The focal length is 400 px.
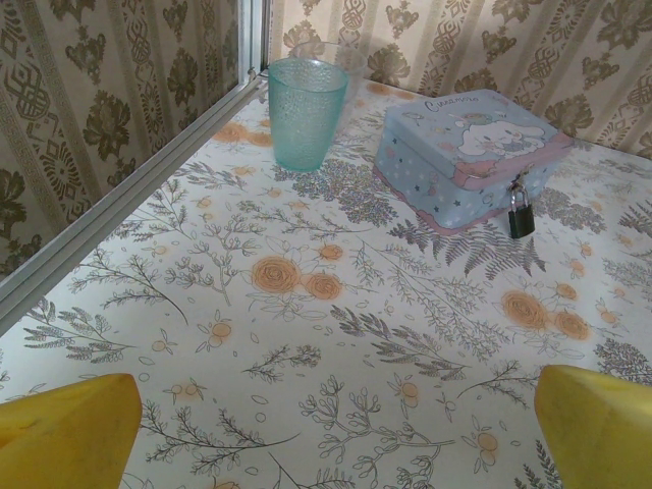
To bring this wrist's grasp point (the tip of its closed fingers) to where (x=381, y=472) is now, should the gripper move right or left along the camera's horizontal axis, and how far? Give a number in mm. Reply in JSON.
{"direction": "right", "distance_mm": 29}

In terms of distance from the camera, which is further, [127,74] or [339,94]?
[127,74]

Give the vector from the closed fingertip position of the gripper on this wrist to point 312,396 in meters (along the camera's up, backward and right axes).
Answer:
(-0.066, -0.168, -0.013)

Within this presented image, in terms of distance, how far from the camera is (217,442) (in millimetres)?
233

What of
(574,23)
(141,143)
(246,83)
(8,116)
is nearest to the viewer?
(8,116)

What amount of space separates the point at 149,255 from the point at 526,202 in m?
0.362

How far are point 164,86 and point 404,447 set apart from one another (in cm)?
46.5

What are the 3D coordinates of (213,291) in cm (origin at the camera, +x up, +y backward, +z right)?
(-3.6, -30.7, -9.0)

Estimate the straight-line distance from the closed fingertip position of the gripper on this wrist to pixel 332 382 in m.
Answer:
0.186

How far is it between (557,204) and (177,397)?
1.471ft

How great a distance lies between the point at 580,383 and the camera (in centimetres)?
7.9

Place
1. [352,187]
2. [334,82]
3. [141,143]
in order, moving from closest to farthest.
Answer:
[334,82], [352,187], [141,143]

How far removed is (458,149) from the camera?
1.208 ft

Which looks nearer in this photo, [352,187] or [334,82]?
[334,82]

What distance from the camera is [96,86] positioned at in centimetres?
37.6

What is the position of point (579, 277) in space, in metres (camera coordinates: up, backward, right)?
(-0.031, -0.382, 0.242)

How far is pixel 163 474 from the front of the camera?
0.715 ft

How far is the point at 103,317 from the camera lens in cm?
27.8

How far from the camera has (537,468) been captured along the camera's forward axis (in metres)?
0.250

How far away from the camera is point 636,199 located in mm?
502

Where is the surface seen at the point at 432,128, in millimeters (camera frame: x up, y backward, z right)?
(114, -388, 101)

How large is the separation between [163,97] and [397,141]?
294 mm

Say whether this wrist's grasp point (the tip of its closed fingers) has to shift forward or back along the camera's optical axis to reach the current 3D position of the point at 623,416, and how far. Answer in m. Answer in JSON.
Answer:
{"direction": "back", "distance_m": 0.026}

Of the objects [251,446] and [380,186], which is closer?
[251,446]

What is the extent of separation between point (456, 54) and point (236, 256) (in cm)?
46.6

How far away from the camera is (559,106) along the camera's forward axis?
1.928 ft

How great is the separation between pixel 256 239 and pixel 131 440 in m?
0.265
